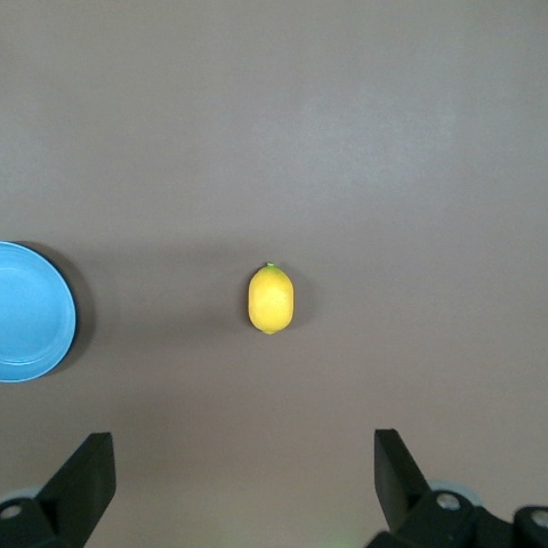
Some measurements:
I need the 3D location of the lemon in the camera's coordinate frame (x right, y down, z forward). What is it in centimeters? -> (-0.6, 1.3, 55.4)
